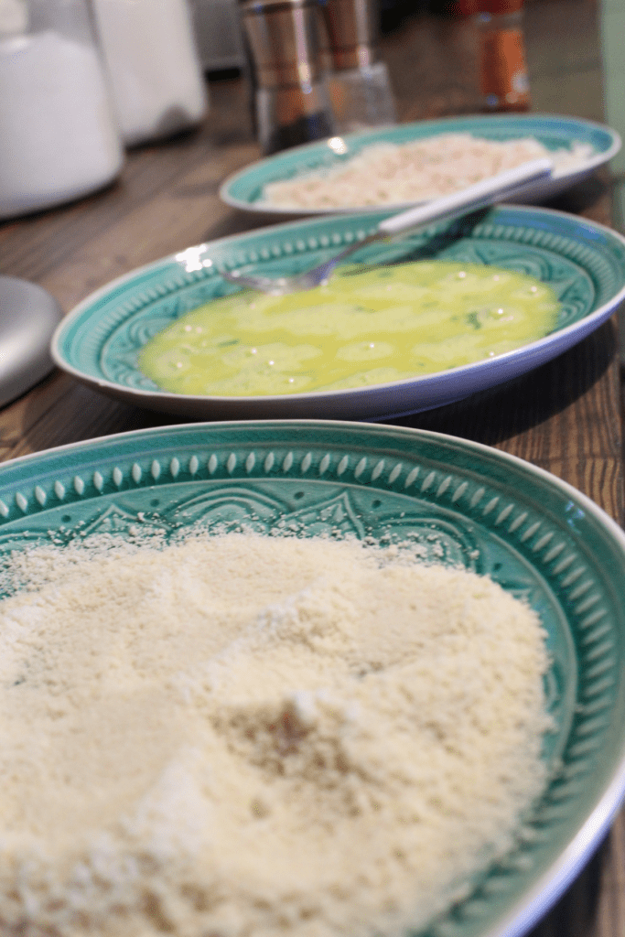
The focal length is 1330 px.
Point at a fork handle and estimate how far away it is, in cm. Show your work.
Pixel: (468, 198)
Opposite edges: (380, 231), (552, 164)
Apparent size = √((552 − 380)² + (231 − 164)²) = 185 px
Real size ≈ 8.9 cm
Distance = focal length × real size / apparent size = 1330 × 8.9 / 185 = 64.0 cm
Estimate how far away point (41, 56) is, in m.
0.809
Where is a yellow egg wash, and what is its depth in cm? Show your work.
Pixel: (350, 330)
Opposite edges: (139, 361), (557, 300)
Apparent size = √((557 − 139)² + (361 − 300)²) = 422 px
Real size ≈ 18.0 cm
Distance = focal length × real size / apparent size = 1330 × 18.0 / 422 = 56.7 cm
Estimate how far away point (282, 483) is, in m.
0.470
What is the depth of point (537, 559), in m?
0.416
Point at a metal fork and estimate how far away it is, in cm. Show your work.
Pixel: (404, 226)
Opposite edges: (231, 282), (551, 164)
Apparent size = √((551 − 231)² + (282 − 164)²) = 341 px
Real size ≈ 16.3 cm
Distance = focal length × real size / apparent size = 1330 × 16.3 / 341 = 63.6 cm
